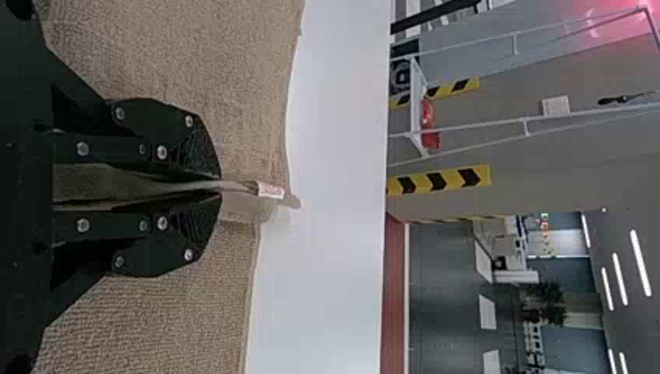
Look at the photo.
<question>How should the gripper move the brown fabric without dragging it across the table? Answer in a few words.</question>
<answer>Grip firmly and lift slowly</answer>
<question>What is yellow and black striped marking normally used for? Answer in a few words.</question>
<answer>Warning people of hazards</answer>
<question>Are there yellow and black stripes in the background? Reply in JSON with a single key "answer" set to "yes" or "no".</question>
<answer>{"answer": "yes"}</answer>
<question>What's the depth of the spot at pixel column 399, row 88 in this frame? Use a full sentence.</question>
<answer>From the look of it, the spot at pixel column 399, row 88 is 2.46 m from the camera.</answer>
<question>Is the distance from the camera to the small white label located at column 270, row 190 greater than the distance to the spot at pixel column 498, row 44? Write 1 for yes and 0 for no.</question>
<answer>0</answer>
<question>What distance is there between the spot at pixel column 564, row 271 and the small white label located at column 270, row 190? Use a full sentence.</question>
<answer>Measured in 3D, the distance from the spot at pixel column 564, row 271 to the small white label located at column 270, row 190 is 13.91 m.</answer>
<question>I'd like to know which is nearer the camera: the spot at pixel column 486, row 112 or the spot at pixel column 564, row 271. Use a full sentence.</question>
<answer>Between the spot at pixel column 486, row 112 and the spot at pixel column 564, row 271, the one closer to the camera is the spot at pixel column 486, row 112.</answer>
